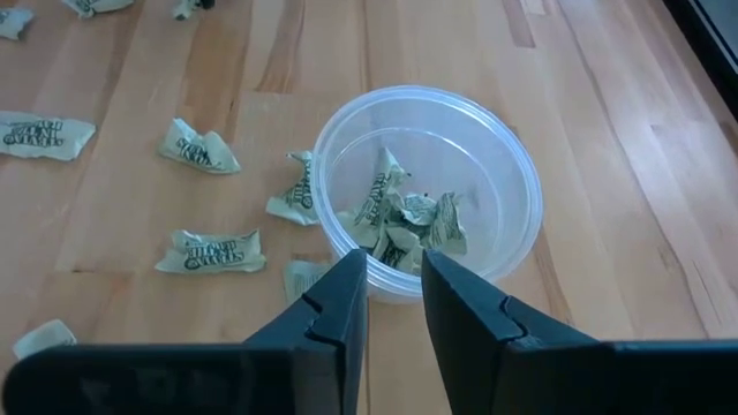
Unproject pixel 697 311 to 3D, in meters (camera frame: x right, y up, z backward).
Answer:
(0.224, -0.072, -0.252)

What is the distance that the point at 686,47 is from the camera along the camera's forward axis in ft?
1.278

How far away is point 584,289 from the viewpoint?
0.248 m

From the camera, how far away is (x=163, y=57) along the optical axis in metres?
0.285

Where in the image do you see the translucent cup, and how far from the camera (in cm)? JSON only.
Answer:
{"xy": [490, 171], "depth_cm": 19.9}

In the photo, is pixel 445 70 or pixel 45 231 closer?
pixel 45 231

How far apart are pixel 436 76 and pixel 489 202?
159 millimetres

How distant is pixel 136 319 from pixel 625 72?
447 millimetres

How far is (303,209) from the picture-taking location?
0.785 ft

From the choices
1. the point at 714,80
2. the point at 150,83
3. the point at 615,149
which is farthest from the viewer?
the point at 714,80

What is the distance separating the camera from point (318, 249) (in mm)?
234

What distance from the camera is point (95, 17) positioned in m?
0.293

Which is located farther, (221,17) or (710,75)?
(710,75)

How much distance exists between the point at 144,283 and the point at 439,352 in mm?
187

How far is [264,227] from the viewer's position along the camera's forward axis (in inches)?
9.27

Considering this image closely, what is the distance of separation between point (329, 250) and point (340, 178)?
59 mm

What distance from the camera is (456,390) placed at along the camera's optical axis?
3.13 inches

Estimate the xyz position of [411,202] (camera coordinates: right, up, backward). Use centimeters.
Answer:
(2.5, 0.2, -21.2)
